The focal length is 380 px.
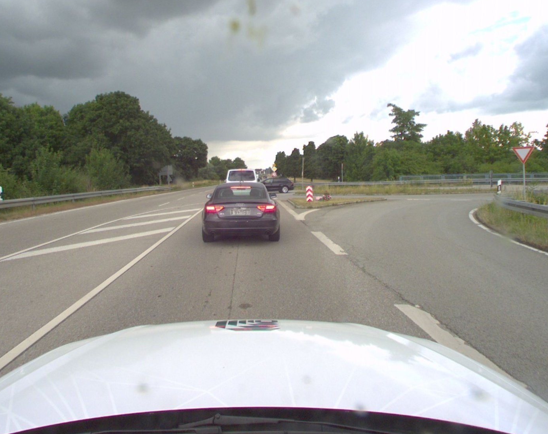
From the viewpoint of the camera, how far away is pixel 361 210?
54.8ft

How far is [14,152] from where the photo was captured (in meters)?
33.5

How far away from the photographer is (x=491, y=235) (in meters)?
10.1

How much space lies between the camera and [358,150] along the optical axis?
207 ft

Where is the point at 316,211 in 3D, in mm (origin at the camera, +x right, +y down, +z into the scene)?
(1699, -267, 16382)

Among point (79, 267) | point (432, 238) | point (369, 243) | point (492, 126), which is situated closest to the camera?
point (79, 267)

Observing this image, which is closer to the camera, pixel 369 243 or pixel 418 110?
pixel 369 243

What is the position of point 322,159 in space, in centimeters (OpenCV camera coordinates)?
(898, -1090, 7293)

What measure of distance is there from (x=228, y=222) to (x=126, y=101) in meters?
41.8

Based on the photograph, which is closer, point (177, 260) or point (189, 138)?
point (177, 260)

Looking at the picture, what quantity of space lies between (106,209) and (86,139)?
26070 millimetres

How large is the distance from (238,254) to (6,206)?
40.1 ft

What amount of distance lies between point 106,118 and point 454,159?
48.7m

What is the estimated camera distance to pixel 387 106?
48.4m

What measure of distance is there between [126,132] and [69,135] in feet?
22.1

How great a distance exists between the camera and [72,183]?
2479 centimetres

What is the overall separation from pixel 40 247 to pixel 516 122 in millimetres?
69222

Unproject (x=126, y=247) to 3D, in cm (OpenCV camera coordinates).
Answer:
(-333, 66, 843)

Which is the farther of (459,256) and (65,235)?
(65,235)

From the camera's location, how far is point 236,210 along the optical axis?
8203mm

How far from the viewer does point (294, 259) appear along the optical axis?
7.24m

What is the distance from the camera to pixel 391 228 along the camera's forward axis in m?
11.2

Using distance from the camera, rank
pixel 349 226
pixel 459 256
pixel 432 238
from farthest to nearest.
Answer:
pixel 349 226, pixel 432 238, pixel 459 256
